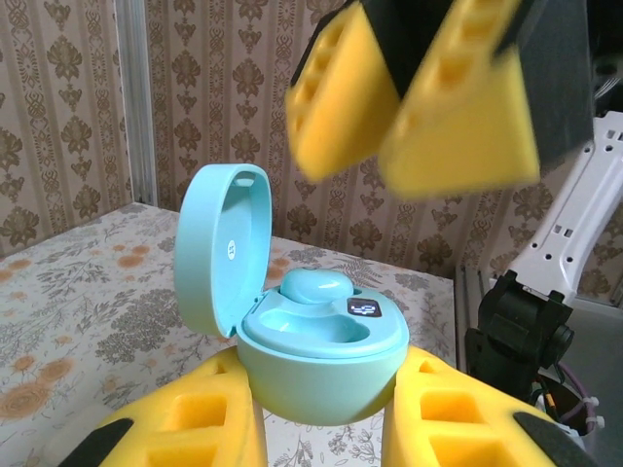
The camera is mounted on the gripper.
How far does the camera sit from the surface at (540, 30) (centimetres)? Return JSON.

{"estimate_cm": 8.3}

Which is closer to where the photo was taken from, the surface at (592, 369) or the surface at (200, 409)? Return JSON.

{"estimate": "surface at (200, 409)"}

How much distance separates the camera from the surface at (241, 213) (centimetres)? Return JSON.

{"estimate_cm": 10.8}

